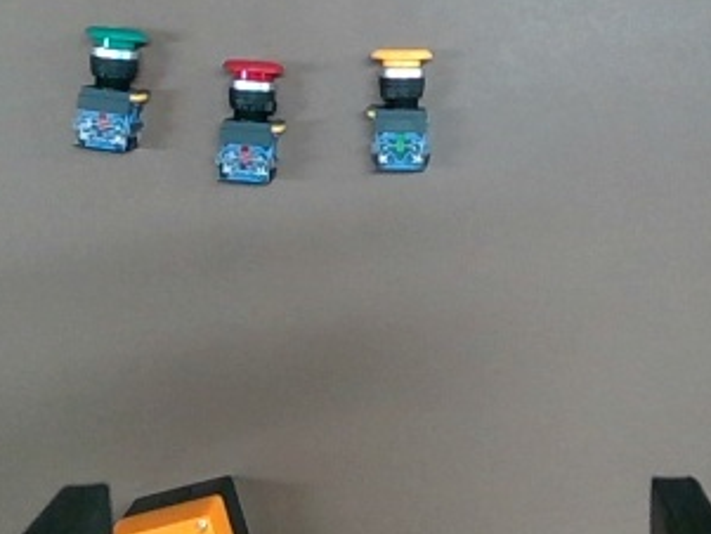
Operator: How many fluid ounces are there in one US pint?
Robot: 16 US fluid ounces
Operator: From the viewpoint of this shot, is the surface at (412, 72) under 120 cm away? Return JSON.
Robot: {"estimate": true}
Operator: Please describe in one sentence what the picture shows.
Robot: Three push-button switches with green, red and yellow caps lie on a plain grey surface, with an orange and black object and dark gripper parts visible at the bottom edge.
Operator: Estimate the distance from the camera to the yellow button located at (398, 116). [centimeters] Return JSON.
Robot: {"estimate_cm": 56.9}
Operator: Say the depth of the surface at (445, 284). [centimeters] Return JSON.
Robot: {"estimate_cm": 61.6}
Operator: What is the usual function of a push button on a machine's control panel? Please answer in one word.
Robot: Control
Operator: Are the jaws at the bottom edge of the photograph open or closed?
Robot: The jaws are open.
